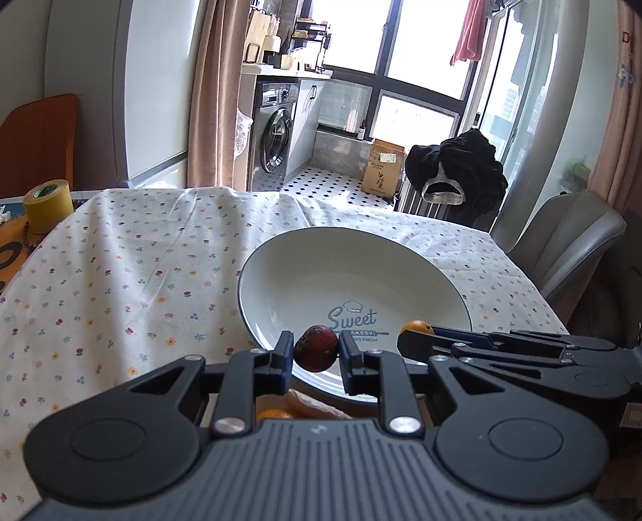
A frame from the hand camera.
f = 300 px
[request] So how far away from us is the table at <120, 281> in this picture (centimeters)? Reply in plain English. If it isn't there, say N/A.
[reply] Along the camera's viewing axis, the table at <120, 281> is 23.9 centimeters out.
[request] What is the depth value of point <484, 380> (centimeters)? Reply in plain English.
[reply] From the viewpoint of this photo, point <484, 380> is 7.5 centimeters away.
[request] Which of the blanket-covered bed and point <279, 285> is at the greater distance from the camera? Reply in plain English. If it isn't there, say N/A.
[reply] N/A
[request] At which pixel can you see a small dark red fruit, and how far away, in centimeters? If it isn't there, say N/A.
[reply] <316, 348>, 13.0 centimeters
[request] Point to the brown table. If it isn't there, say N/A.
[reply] N/A
